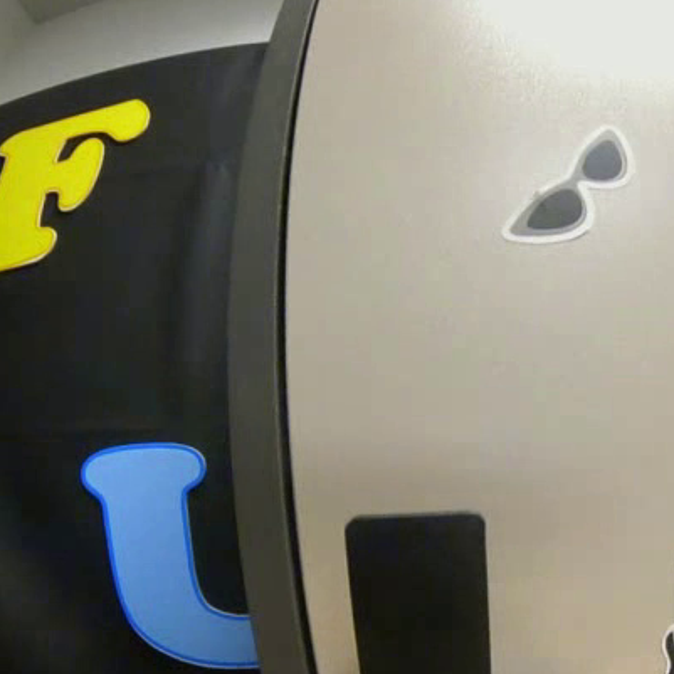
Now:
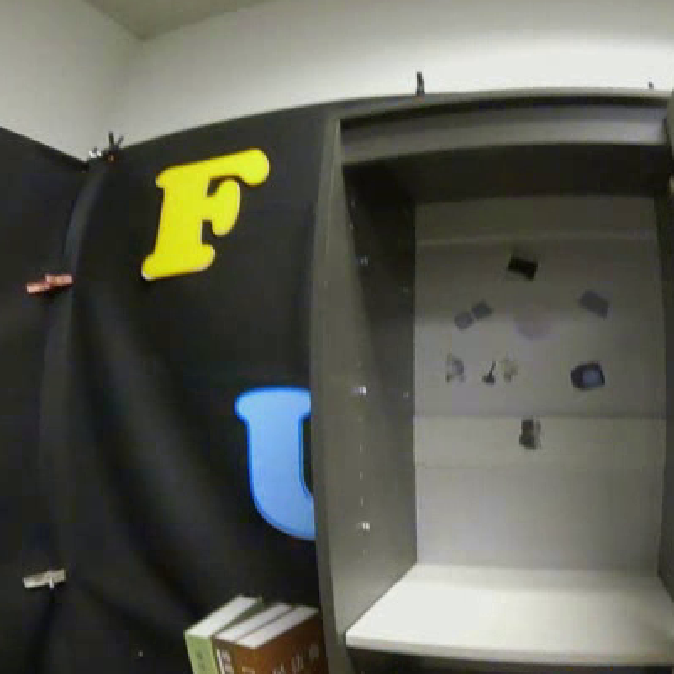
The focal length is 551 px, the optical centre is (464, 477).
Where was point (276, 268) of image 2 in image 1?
[148, 259]
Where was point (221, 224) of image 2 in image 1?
[70, 196]
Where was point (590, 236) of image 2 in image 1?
hidden
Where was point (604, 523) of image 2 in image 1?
hidden
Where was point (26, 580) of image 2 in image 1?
out of view
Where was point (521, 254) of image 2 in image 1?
hidden
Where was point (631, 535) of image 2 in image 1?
out of view
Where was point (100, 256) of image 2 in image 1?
out of view
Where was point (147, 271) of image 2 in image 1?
out of view
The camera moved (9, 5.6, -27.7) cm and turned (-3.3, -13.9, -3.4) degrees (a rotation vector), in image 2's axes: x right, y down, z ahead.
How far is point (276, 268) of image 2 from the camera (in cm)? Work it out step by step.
Same point in image 1: (148, 259)
Lens distortion: too large to triangulate
Depth ≈ 87.3 cm
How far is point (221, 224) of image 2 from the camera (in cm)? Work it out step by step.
Same point in image 1: (70, 196)
Lens distortion: too large to triangulate
Depth ≈ 87.1 cm
